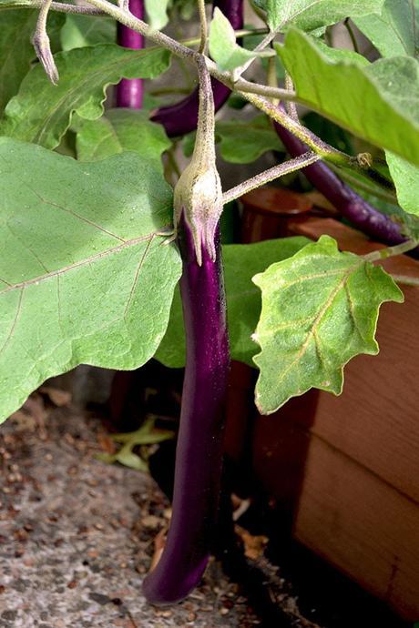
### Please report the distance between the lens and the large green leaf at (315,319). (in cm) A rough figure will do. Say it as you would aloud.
Seventy-one centimetres.

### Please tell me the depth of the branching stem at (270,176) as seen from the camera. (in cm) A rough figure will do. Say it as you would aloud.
Sixty-seven centimetres.

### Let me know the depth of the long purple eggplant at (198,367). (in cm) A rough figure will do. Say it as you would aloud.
Seventy-one centimetres.

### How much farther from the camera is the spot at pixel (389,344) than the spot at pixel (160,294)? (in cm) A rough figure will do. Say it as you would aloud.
Eleven centimetres.

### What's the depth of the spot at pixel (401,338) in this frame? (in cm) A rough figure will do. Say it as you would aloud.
Seventy-eight centimetres.

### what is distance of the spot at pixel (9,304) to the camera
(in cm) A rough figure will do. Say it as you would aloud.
Sixty-seven centimetres.

